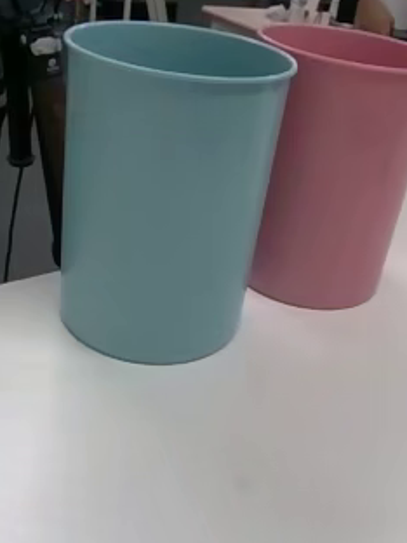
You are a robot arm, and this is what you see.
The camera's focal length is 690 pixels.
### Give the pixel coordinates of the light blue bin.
x=171, y=185

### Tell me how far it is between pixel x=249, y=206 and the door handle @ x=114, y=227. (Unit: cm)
no door handle in view

